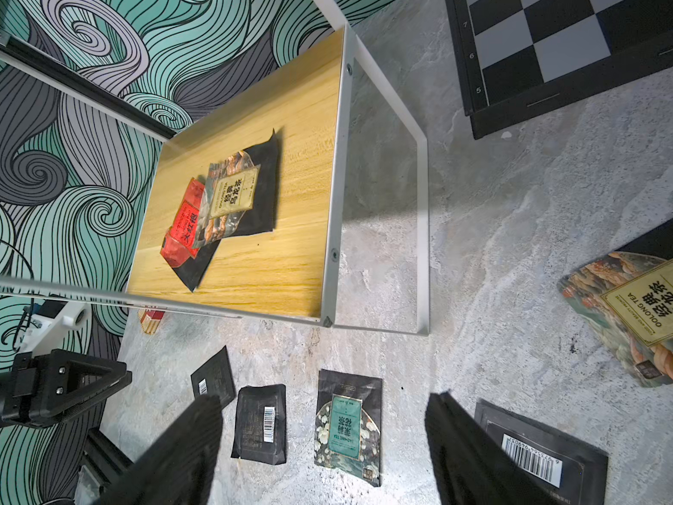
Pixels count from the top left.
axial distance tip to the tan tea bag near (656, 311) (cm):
9
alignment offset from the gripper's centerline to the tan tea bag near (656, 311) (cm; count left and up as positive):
(-22, -3)
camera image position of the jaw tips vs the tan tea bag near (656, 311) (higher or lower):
lower
